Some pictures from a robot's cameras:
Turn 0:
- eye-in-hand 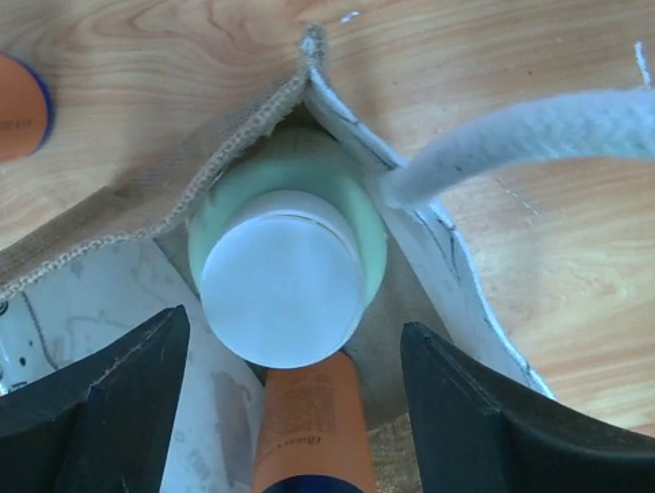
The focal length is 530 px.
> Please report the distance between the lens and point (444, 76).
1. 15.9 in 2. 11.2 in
2
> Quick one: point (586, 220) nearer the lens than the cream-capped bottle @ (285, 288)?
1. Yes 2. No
2
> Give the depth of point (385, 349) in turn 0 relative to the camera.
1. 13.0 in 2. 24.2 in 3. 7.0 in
1
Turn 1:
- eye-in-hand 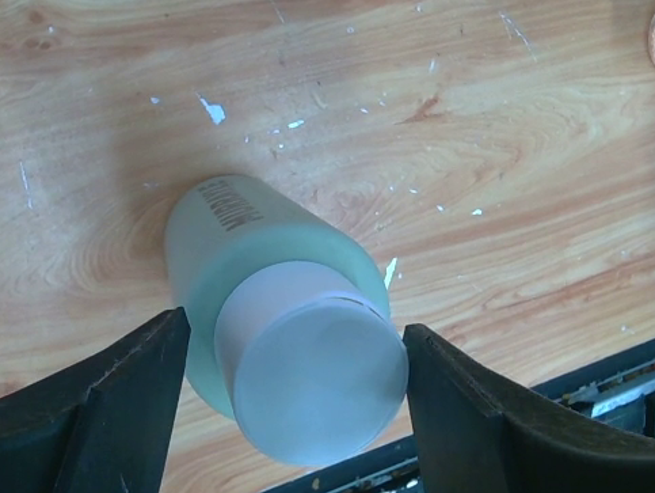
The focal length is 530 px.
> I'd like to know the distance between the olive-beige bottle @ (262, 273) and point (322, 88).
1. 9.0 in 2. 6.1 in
2
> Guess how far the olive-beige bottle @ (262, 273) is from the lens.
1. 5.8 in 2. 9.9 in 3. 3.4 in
1
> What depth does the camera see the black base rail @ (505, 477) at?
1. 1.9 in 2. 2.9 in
2
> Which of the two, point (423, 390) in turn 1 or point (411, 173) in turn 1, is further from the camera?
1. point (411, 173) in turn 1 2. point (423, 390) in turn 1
1
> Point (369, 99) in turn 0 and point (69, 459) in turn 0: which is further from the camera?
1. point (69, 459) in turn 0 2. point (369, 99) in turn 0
2
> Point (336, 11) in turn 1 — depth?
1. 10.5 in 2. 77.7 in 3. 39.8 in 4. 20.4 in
1
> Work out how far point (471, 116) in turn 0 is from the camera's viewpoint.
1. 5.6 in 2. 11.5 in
2
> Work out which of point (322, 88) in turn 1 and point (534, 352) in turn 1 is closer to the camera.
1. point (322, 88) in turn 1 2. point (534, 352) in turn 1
1
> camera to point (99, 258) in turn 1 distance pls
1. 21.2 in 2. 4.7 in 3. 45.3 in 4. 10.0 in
4
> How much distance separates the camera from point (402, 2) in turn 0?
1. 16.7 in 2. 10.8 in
2
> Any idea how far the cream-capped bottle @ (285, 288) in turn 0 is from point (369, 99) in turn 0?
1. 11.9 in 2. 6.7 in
2
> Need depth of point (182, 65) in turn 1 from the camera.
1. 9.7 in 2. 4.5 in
1
